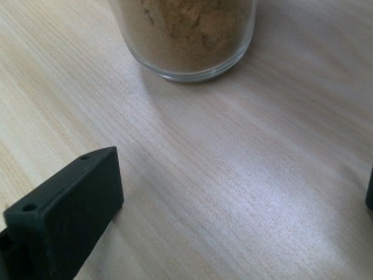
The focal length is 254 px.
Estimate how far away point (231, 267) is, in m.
0.105
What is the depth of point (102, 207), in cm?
8.1
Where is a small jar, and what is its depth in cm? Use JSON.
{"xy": [185, 36], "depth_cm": 11.1}
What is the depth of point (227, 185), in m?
0.121
